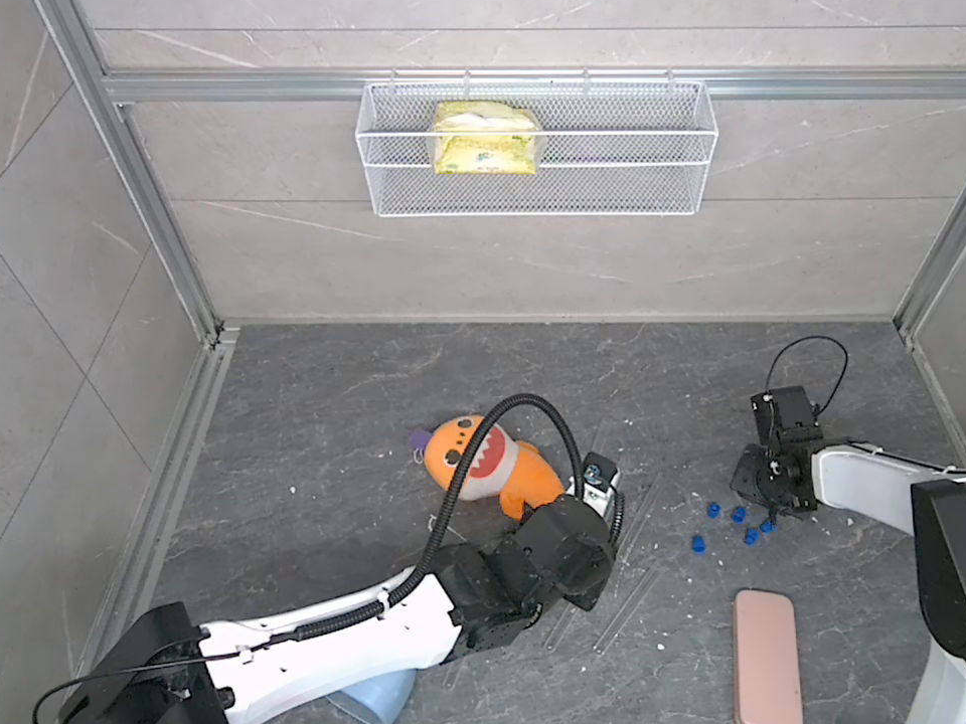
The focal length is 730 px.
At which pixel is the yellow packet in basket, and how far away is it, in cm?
(502, 146), 88.0 cm
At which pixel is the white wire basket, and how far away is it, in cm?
(497, 148), 87.5 cm
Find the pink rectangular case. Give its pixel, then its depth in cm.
(767, 674), 84.0 cm
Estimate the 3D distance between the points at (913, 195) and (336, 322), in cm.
92.9
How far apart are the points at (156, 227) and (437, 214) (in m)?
0.413
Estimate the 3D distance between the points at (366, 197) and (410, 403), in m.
0.331
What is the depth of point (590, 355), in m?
1.192
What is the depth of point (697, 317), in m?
1.264
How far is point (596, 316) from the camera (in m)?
1.270
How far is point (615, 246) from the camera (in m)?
1.160
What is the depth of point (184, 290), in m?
1.177
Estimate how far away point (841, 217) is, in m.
1.114
